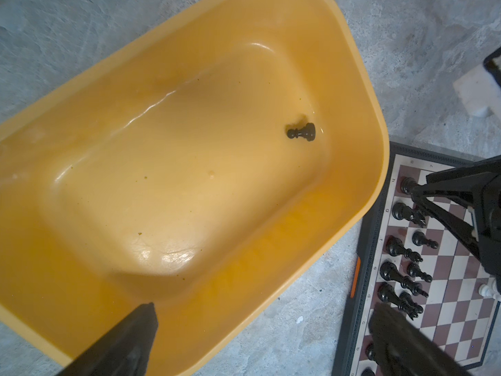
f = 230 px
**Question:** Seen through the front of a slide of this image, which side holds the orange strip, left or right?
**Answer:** right

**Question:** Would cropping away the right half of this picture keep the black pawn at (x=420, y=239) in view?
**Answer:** no

